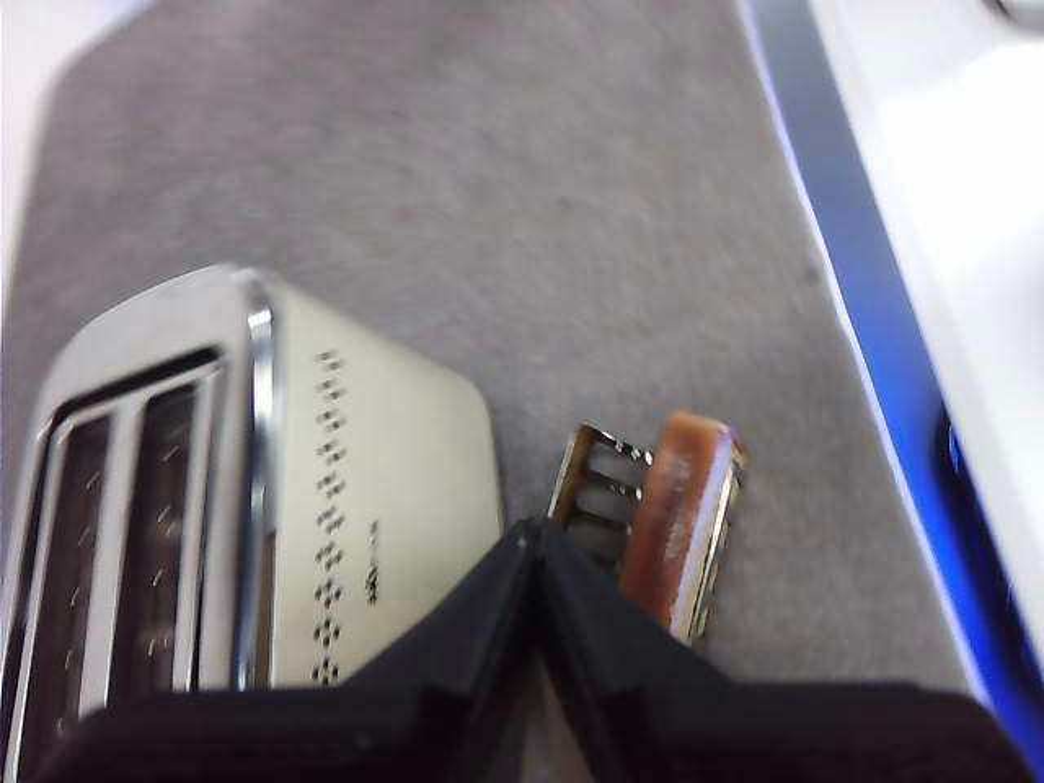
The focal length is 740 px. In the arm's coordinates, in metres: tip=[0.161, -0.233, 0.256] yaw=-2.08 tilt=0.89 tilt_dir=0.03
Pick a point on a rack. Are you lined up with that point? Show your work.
Rack: pixel (596, 491)
Spot straight below the gripper: (852, 640)
Offset right in the image ≈ -0.102 m
Offset up in the image ≈ 0.071 m
Image right, in the arm's axes = (cos(yaw), sin(yaw)) = (cos(-2.08), sin(-2.08)) = (-0.487, -0.873)
Image up, in the arm's axes = (-sin(yaw), cos(yaw)) = (0.873, -0.487)
Move = offset right * image right + offset up * image up = -0.102 * (-0.487, -0.873) + 0.071 * (0.873, -0.487) = (0.112, 0.054) m
Goal = tip + move = (0.161, -0.233) + (0.112, 0.054) = (0.273, -0.179) m
Distance to move = sqrt(0.112^2 + 0.054^2) = 0.124 m
Lined up (within 0.02 m)? 0.124 >= 0.02, so no
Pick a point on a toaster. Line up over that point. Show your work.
Toaster: pixel (351, 491)
Spot straight below the gripper: (852, 640)
Offset right in the image ≈ -0.153 m
Offset up in the image ≈ 0.054 m
Image right, in the arm's axes = (cos(yaw), sin(yaw)) = (cos(-2.08), sin(-2.08)) = (-0.487, -0.873)
Image up, in the arm's axes = (-sin(yaw), cos(yaw)) = (0.873, -0.487)
Move = offset right * image right + offset up * image up = -0.153 * (-0.487, -0.873) + 0.054 * (0.873, -0.487) = (0.122, 0.107) m
Goal = tip + move = (0.161, -0.233) + (0.122, 0.107) = (0.283, -0.126) m
Distance to move = sqrt(0.122^2 + 0.107^2) = 0.162 m
Already lined up (within 0.02 m)? 0.162 >= 0.02, so no
